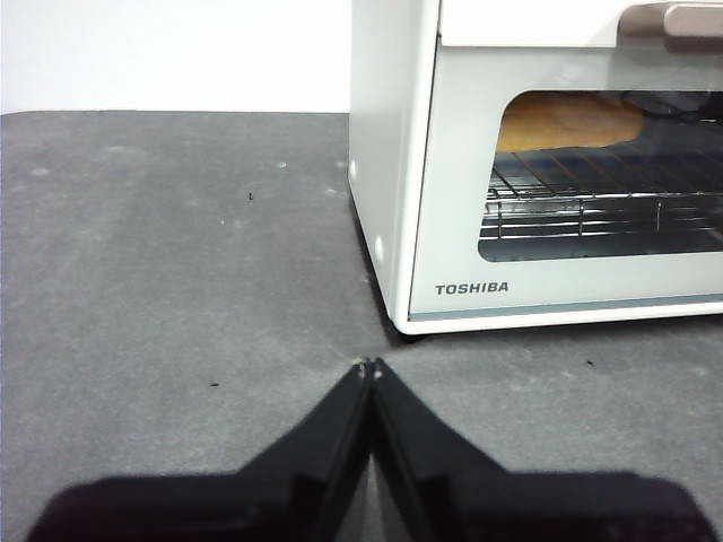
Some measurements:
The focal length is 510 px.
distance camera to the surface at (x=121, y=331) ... 31 cm
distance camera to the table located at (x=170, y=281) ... 36 cm
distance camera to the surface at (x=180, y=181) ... 50 cm
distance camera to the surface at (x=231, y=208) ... 46 cm
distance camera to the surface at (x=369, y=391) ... 11 cm
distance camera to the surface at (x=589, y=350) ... 32 cm
